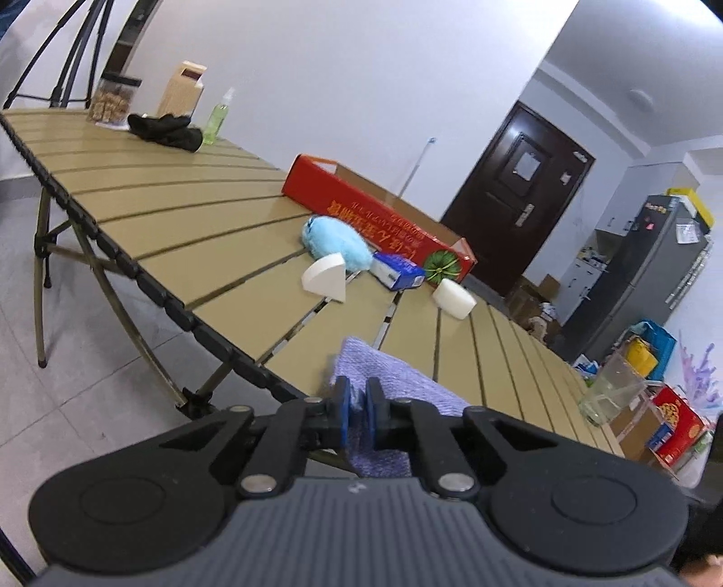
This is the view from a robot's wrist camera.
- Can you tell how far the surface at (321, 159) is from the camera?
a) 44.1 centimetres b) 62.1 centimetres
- b
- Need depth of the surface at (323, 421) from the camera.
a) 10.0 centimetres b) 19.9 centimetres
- a
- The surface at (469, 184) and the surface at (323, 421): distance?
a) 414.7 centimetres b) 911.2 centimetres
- a
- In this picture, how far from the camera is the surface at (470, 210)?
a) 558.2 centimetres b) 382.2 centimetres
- b
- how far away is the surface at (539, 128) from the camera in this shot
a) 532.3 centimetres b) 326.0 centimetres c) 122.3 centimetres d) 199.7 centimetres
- b
